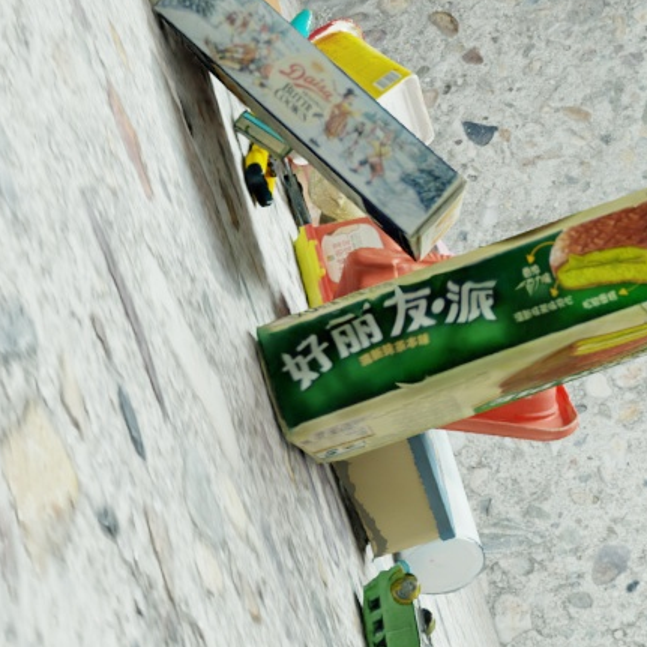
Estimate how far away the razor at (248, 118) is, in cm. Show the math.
Edges: (303, 10), (278, 157)
Real size across the view: about 10.2 cm
Size in pixels = sqrt((303 - 278)^2 + (157 - 10)^2) = 149 px
Focal length: about 1380 px
Depth = focal length * real size / size in pixels = 1380 * 10.2 / 149 = 94.5 cm
